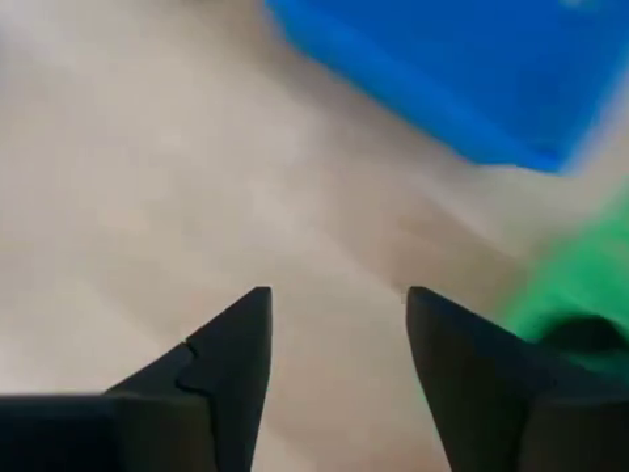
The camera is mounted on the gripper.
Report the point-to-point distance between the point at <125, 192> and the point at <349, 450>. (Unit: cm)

I'd say 17.2 centimeters.

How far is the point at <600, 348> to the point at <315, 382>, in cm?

It comes to 14.0 centimeters.

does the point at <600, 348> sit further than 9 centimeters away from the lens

Yes.

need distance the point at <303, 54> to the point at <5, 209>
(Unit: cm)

Looks like 17.7 centimeters.

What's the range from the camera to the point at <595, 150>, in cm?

Maybe 21.8 centimeters.

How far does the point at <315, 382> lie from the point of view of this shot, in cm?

About 21.0 centimeters.

